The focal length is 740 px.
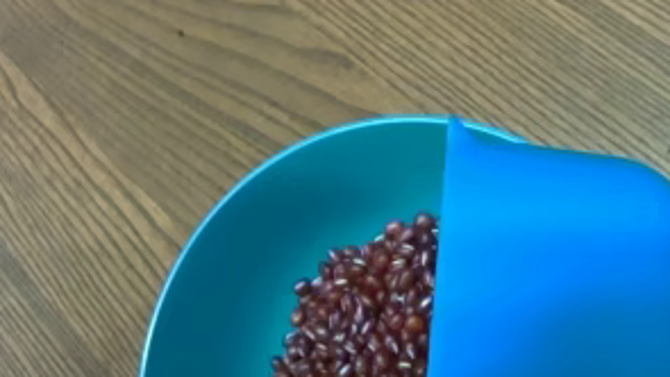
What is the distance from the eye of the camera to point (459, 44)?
349 millimetres

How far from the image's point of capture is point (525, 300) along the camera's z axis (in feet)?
0.320

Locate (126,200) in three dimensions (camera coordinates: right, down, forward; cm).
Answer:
(-10.4, 0.7, 39.3)

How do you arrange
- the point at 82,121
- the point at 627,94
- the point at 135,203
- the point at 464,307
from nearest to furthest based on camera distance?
the point at 464,307 → the point at 627,94 → the point at 135,203 → the point at 82,121

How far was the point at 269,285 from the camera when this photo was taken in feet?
0.914

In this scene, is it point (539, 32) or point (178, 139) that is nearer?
point (539, 32)

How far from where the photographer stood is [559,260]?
10.0 cm

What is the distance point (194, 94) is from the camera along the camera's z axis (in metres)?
0.396

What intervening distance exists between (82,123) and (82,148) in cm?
1.4

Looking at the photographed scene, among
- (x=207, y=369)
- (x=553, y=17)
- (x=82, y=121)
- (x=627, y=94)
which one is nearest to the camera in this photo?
(x=207, y=369)

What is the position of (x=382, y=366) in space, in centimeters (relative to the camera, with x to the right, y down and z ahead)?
(1.7, 6.3, 25.8)

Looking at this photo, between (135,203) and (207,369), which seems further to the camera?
(135,203)

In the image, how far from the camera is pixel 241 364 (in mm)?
276

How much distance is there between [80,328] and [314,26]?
190mm

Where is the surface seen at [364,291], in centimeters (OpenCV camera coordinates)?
(1.1, 3.8, 26.9)

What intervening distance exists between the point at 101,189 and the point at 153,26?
93mm

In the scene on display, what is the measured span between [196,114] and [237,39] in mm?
44

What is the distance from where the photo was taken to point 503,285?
98 mm

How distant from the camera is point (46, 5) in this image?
1.484ft

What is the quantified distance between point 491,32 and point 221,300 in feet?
0.584

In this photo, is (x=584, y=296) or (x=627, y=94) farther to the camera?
(x=627, y=94)

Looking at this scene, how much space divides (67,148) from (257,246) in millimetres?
192

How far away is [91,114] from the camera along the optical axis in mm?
418
